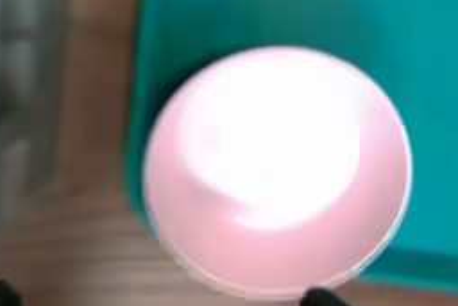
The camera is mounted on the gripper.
The real-world width of the saucer seen at (276, 165) is close to 12.1 centimeters.
Measured from the camera, the saucer seen at (276, 165) is 29.8 centimeters away.
